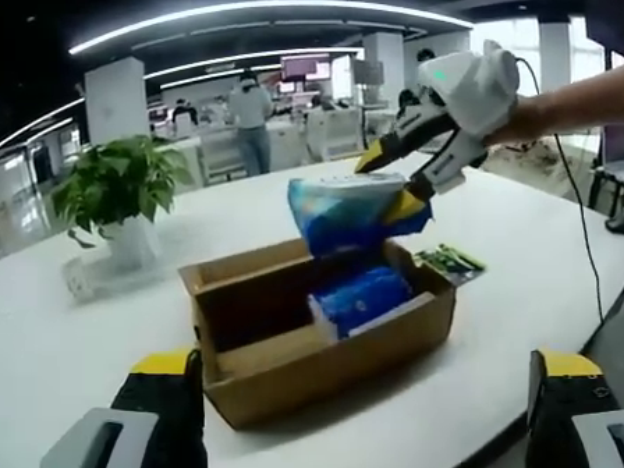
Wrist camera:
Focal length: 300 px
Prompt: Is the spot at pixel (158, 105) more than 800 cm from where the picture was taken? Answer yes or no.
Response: No

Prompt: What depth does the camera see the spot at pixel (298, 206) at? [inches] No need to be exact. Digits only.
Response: 12

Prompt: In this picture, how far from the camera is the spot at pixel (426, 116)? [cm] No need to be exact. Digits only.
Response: 26

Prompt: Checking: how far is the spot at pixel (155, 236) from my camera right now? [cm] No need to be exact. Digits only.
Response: 68

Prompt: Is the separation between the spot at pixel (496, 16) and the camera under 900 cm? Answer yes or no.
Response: Yes

